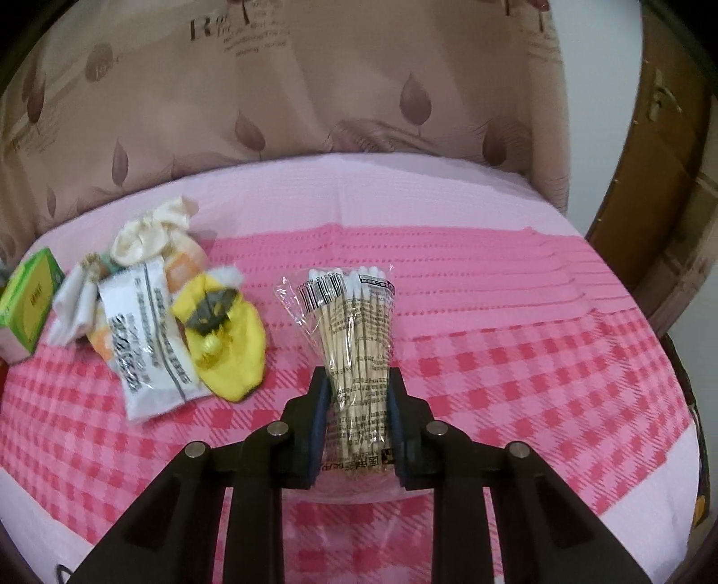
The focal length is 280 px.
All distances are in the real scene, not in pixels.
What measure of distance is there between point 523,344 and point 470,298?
0.180ft

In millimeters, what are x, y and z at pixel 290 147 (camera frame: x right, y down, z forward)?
(-104, -241, 365)

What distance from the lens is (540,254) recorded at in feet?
0.81

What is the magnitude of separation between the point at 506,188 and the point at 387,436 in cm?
40.9

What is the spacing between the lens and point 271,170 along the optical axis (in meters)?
0.35

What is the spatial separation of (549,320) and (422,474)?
0.612 ft

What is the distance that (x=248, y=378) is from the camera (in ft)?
0.47

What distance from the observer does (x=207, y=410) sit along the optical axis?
0.14 metres

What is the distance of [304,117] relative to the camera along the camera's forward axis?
12.92 inches

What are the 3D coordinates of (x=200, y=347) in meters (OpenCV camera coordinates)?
(-0.092, 0.024, 0.142)

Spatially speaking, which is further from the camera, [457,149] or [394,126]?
[457,149]

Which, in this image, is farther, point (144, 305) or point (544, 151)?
point (544, 151)

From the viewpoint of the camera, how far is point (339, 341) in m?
0.11

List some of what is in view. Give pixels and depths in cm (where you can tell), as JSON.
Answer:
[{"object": "yellow plush", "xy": [225, 333], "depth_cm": 14.8}, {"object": "white sachet", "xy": [148, 351], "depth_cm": 13.4}, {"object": "wooden door", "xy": [664, 157]}, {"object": "cotton swab pack", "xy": [355, 342], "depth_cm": 11.1}]

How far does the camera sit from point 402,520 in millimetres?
101

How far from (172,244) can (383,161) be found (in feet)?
1.03

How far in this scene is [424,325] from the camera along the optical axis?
0.18m

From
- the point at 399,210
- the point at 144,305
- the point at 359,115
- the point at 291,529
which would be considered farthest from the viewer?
the point at 359,115
